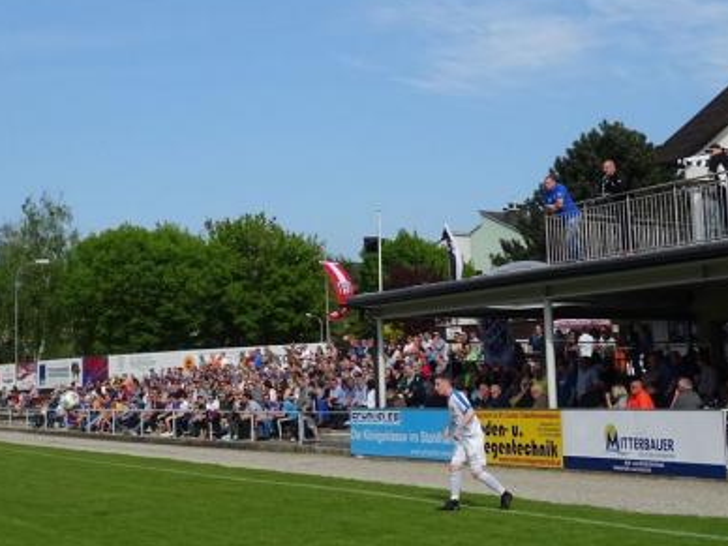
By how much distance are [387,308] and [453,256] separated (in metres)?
2.63

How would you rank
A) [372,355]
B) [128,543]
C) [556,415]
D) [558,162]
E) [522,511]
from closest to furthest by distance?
[128,543] → [522,511] → [556,415] → [372,355] → [558,162]

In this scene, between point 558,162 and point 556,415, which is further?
point 558,162

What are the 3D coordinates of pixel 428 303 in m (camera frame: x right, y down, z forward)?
(1.51, 0.70, 28.29)

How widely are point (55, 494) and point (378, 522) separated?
6.85 metres

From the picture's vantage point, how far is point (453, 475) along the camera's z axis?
16102mm

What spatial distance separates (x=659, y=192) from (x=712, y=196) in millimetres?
1407

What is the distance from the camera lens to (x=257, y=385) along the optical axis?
3541cm

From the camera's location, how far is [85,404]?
153 feet

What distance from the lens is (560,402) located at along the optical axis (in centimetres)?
2547

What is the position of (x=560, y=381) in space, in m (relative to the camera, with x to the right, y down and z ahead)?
(4.17, 2.31, 25.98)

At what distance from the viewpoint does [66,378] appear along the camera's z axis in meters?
58.4

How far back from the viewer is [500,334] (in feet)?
100

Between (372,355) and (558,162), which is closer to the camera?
(372,355)

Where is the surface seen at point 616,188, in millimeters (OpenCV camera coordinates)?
(5370, -1799, 25828)

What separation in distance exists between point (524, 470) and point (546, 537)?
10.1m

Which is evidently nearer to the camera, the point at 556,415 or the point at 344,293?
the point at 556,415

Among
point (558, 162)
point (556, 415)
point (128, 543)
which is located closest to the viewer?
point (128, 543)

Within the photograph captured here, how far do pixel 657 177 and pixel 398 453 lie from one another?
98.8 feet

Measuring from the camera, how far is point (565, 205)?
2546 cm

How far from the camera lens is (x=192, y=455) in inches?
1210

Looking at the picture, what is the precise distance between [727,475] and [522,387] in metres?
6.98

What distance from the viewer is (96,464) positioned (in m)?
26.9
